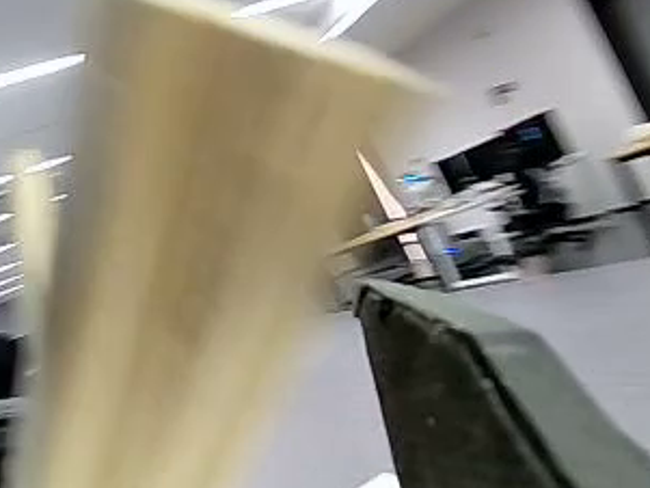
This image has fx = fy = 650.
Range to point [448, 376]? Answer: About 2.9 inches
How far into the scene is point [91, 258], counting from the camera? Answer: About 3.8 inches
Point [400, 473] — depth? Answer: About 3.4 inches
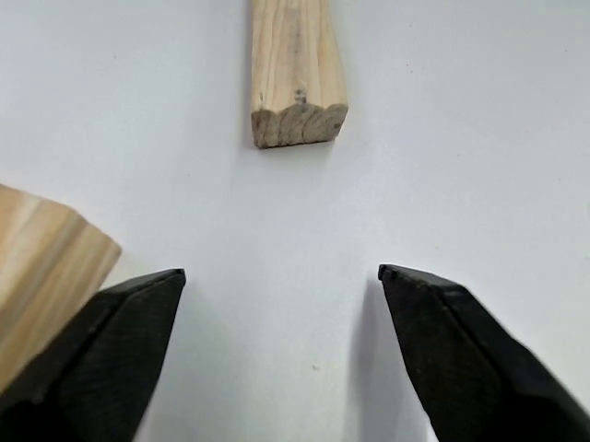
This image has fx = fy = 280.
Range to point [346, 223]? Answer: About 4.3 inches
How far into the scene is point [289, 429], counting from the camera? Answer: About 3.2 inches
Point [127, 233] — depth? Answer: About 4.2 inches
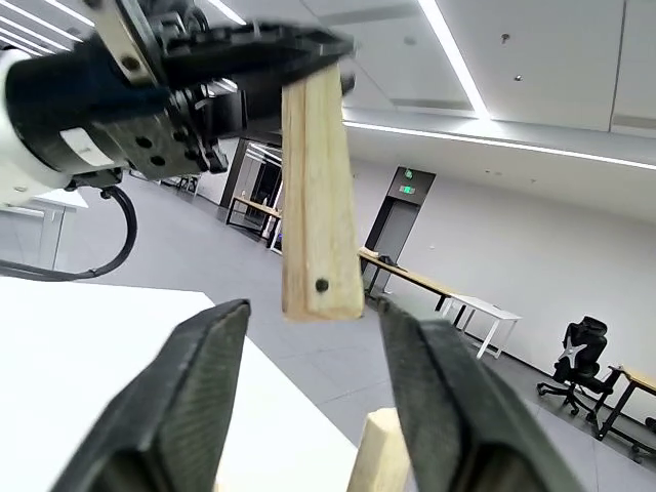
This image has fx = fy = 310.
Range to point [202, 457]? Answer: About 2.6 inches
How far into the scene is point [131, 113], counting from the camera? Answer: About 5.2 inches
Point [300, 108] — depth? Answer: About 5.3 inches
